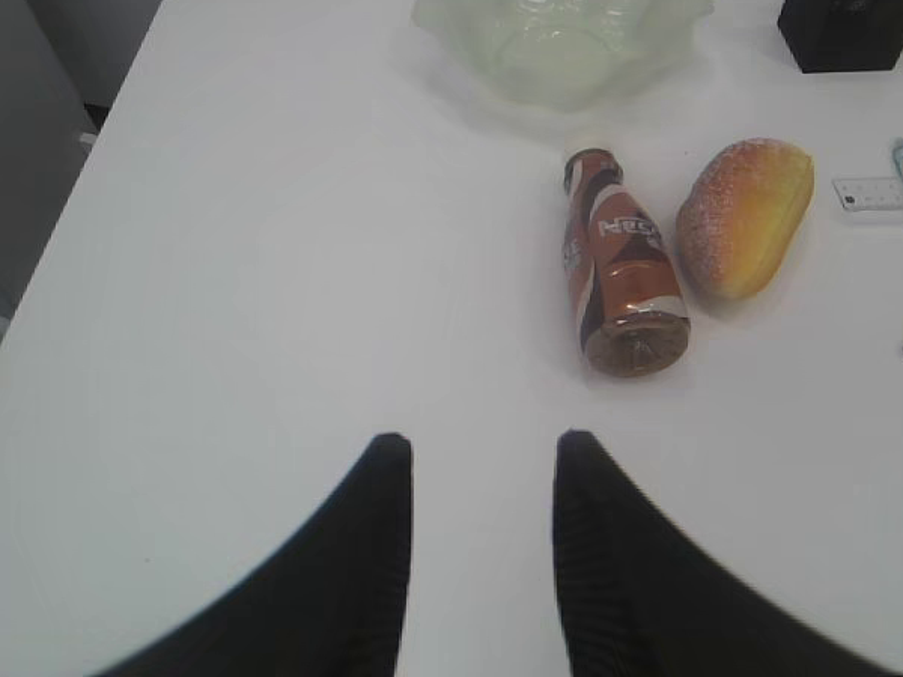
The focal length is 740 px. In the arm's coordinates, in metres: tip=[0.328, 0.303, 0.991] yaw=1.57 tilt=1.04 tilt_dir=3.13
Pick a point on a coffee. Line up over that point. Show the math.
Coffee: pixel (620, 265)
Going straight down, the gripper lands: below the picture
Gap right in the picture ≈ 0.078 m
Gap up in the picture ≈ 0.206 m
Picture right, in the arm's axes = (cos(yaw), sin(yaw)) = (cos(1.57), sin(1.57)) = (0.001, 1.000)
Picture up, in the arm's axes = (-sin(yaw), cos(yaw)) = (-1.000, 0.001)
Move = gap right · picture right + gap up · picture up = 0.078 · (0.001, 1.000) + 0.206 · (-1.000, 0.001) = (-0.206, 0.078) m
New position = tip + move = (0.328, 0.303) + (-0.206, 0.078) = (0.122, 0.381) m
Length of the move = √((-0.206)² + 0.078²) = 0.220 m
Already lined up (within 0.02 m)? 0.220 ≥ 0.02, so no
